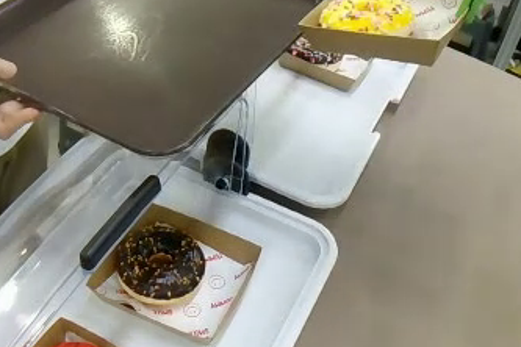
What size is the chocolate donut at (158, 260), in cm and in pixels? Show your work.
Actual size ≈ 8.9 cm
Edge pixels: (118, 263), (204, 263)
Size in the image = 204 - 118 = 86 px
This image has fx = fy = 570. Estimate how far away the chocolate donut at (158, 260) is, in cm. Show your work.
Depth = focal length · actual size / size in the image = 570 · 8.9 / 86 = 59.0 cm
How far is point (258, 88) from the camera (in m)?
0.83
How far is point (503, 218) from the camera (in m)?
0.76
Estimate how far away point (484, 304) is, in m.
0.66
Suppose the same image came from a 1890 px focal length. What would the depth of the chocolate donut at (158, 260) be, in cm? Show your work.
Depth = focal length · actual size / size in the image = 1890 · 8.9 / 86 = 195.6 cm
